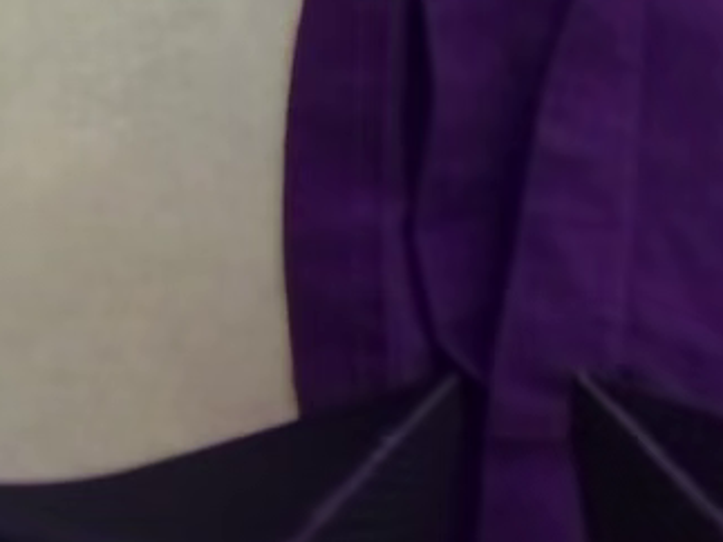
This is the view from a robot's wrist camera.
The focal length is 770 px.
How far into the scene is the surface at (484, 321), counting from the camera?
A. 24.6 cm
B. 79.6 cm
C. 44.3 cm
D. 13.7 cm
D. 13.7 cm
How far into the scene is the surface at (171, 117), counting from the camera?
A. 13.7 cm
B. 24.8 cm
A. 13.7 cm
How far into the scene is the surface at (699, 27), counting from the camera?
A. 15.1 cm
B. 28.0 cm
A. 15.1 cm
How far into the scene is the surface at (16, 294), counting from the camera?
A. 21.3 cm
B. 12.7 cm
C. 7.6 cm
B. 12.7 cm
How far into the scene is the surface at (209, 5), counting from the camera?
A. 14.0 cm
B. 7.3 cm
A. 14.0 cm
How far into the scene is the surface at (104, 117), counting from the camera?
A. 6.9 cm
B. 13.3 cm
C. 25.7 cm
B. 13.3 cm
